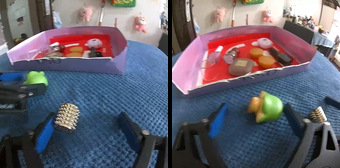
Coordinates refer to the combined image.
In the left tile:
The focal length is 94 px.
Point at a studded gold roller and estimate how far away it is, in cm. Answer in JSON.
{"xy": [66, 122], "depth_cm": 9.7}
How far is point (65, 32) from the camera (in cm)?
33.1
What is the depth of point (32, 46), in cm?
29.0
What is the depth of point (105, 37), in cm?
32.0
